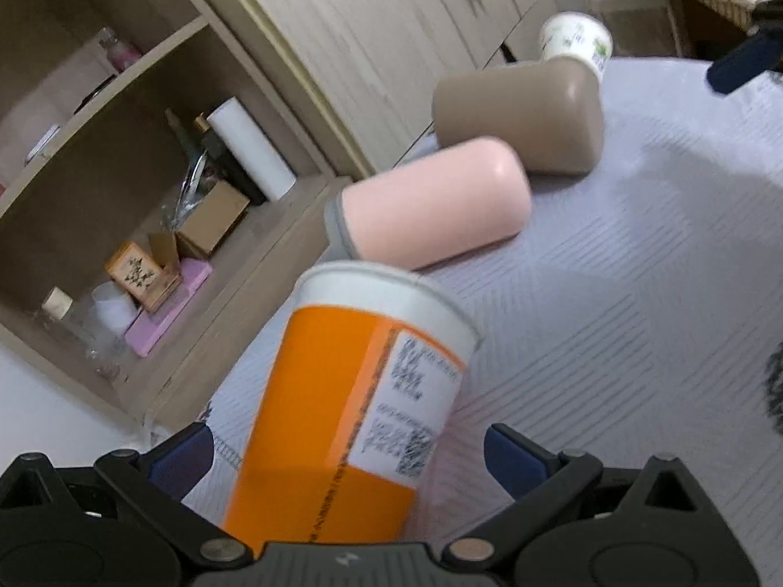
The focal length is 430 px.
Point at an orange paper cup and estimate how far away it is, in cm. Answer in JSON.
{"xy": [378, 347], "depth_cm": 14.0}
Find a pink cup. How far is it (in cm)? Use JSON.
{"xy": [463, 198], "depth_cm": 20.8}
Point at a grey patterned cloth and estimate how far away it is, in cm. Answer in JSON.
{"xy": [637, 314], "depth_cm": 16.2}
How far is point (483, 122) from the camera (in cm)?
22.9
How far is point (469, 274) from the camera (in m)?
0.232
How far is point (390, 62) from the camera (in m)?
0.570
